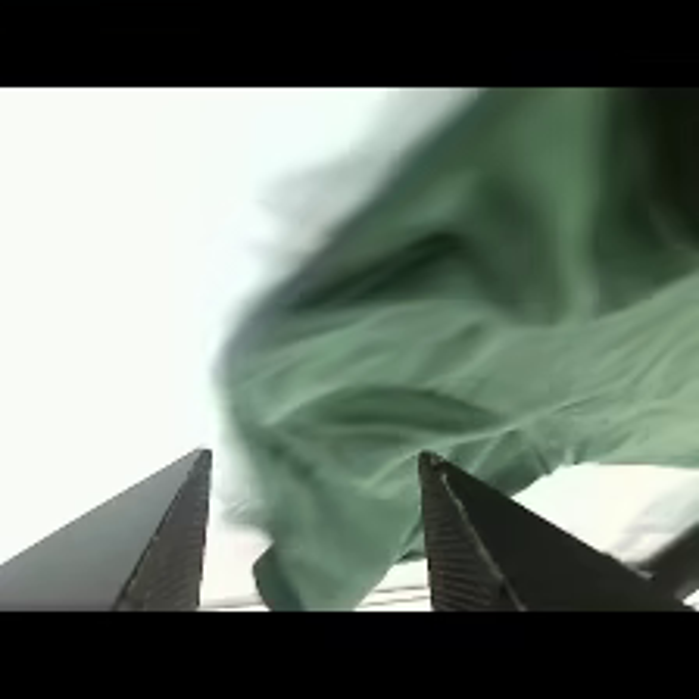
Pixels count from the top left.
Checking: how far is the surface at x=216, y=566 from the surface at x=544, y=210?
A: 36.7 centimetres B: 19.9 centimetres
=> B
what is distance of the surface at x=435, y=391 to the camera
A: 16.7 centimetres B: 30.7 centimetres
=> B
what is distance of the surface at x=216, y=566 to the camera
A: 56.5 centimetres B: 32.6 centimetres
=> B
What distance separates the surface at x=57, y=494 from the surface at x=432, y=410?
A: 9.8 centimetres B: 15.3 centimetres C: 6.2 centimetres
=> B
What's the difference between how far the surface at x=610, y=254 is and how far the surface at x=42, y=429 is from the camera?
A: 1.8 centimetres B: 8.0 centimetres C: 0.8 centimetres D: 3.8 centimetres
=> B
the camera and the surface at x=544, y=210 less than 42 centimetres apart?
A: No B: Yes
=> B
